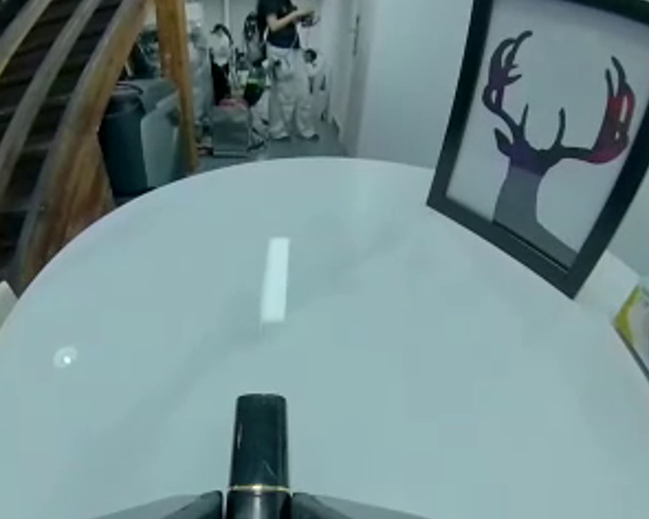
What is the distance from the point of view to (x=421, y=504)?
0.346ft

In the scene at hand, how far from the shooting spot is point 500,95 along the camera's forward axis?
0.245 meters

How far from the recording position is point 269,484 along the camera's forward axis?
0.097m

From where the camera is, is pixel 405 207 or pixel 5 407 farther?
pixel 405 207

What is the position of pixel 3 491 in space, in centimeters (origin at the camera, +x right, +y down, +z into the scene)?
(-12.9, 8.9, 7.4)

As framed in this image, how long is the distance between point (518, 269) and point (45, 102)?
1.719 metres

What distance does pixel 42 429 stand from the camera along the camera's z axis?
101 millimetres

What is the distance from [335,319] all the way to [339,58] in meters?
4.179

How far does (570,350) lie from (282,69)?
3.518 metres

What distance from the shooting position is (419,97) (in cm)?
128.0

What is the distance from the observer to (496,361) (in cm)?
17.3

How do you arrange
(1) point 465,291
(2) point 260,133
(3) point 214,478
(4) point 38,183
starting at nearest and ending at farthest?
(3) point 214,478 < (1) point 465,291 < (4) point 38,183 < (2) point 260,133

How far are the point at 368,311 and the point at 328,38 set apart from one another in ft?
15.577

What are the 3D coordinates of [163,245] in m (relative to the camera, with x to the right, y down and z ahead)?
(-0.116, -0.014, 0.228)

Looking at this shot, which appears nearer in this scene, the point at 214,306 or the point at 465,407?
the point at 465,407

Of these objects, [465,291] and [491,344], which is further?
[465,291]

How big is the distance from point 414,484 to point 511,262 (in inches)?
8.11

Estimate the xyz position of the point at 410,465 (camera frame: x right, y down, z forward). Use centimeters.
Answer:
(3.8, 8.1, 11.9)

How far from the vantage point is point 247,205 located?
288 mm

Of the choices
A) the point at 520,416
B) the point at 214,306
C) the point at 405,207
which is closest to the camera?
the point at 520,416

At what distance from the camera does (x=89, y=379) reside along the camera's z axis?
12.8 cm

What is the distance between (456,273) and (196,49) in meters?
2.906

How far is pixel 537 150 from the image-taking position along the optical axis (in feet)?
0.769
